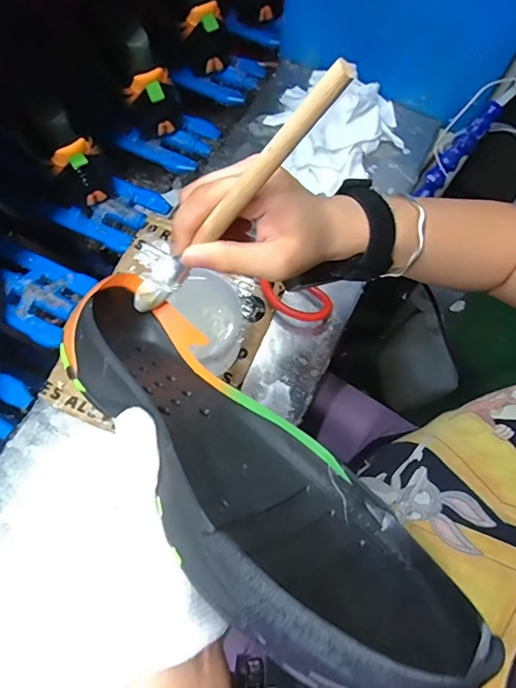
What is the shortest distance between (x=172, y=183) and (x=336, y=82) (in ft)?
1.865

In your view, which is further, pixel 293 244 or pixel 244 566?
pixel 293 244

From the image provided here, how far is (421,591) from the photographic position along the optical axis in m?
0.170

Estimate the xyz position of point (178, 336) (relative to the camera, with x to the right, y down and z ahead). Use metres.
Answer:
(-0.054, -0.005, 0.303)

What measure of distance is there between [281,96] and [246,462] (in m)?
0.541

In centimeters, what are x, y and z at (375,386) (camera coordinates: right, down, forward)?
(35.2, 12.8, 132.9)

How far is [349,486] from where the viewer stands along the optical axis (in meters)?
0.221

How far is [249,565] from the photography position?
14.0 centimetres

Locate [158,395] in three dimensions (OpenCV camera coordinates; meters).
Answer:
(-0.054, 0.028, 0.242)

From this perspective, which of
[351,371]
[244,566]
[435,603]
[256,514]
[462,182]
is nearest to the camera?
[244,566]

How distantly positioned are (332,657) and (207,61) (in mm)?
707

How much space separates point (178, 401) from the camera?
249mm

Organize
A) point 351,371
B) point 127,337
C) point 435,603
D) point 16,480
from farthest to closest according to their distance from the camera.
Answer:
point 351,371 > point 16,480 > point 127,337 > point 435,603

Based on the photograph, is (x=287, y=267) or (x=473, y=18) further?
(x=473, y=18)

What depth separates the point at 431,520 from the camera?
228mm

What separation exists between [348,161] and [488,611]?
0.492m

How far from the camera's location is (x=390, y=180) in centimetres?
55.8

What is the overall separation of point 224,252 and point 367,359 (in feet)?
3.721

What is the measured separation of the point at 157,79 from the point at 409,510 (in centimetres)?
51.5

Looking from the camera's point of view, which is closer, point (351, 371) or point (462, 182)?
point (462, 182)

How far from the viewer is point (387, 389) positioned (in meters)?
1.285

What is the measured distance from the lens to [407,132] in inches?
23.54

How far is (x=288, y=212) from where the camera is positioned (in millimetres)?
245
